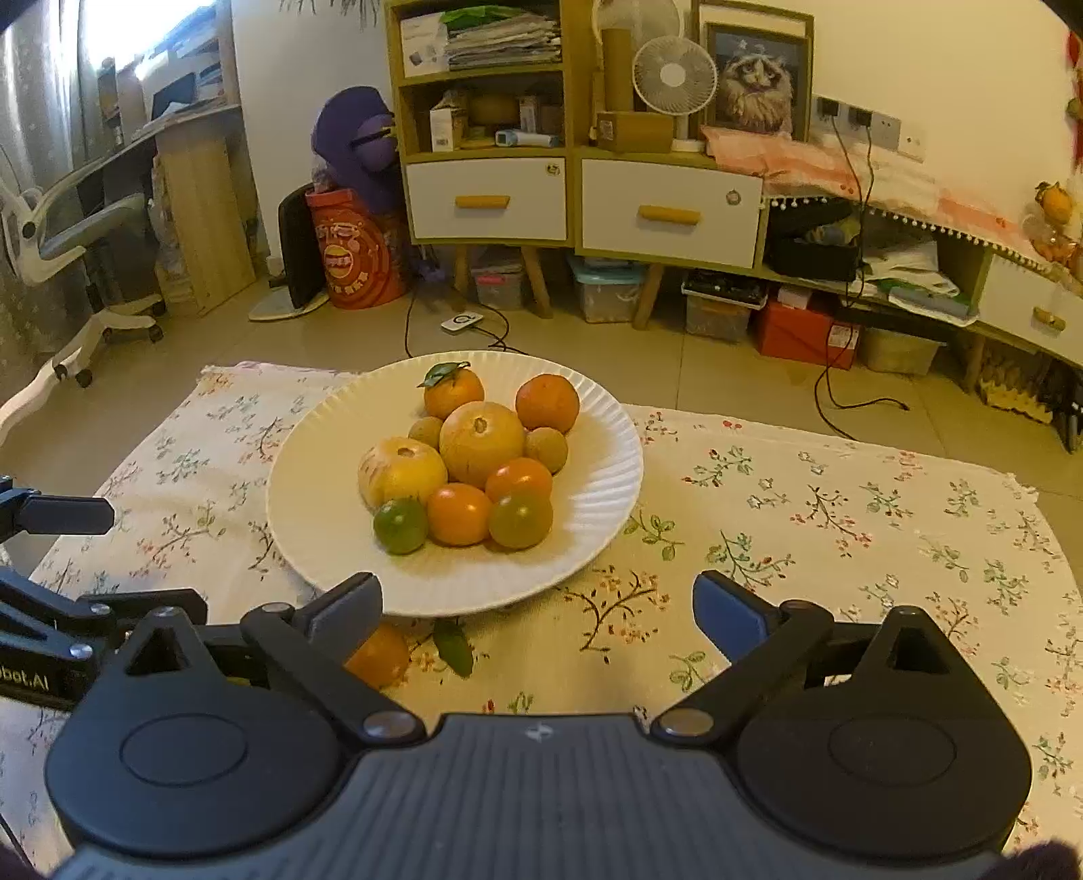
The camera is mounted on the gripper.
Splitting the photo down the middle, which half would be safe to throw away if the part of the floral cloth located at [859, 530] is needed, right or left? left
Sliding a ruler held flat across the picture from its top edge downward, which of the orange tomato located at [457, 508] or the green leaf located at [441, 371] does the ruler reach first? the green leaf
